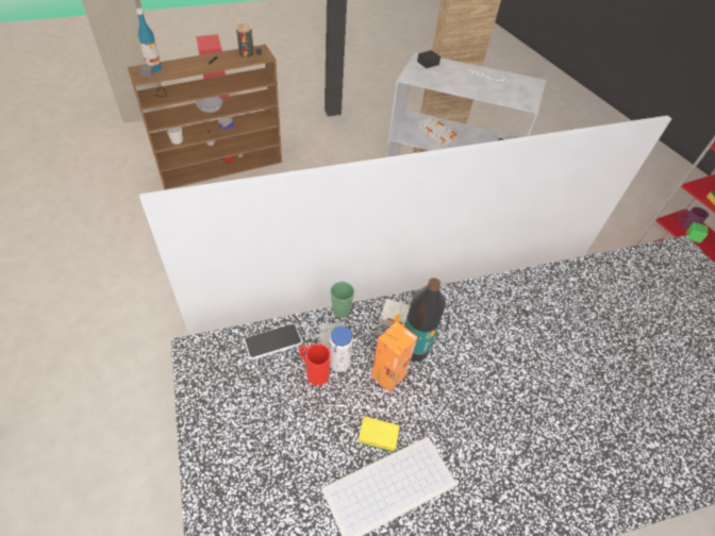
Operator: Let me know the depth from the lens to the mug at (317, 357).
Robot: 4.5 ft
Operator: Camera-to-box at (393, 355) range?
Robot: 4.0 ft
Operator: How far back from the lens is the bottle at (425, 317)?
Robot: 4.1 ft
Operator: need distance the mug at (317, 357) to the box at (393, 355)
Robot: 0.8 ft
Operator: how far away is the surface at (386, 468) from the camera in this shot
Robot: 4.0 ft
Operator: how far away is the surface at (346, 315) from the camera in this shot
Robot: 4.9 ft
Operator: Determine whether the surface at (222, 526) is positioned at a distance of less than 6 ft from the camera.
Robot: yep
